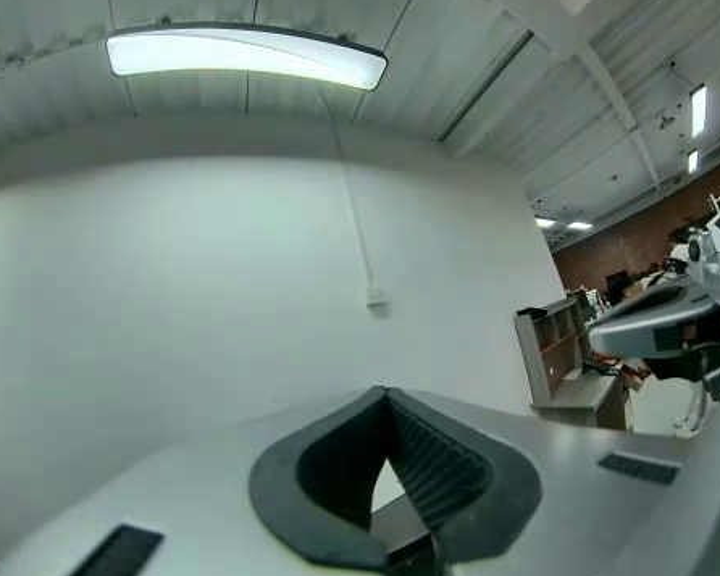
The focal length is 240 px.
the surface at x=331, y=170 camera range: 127.9 cm
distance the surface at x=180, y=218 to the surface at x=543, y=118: 282.1 cm
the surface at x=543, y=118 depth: 155.9 cm
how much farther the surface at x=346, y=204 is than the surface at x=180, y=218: 31.6 cm
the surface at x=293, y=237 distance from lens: 109.4 cm
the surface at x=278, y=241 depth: 106.7 cm
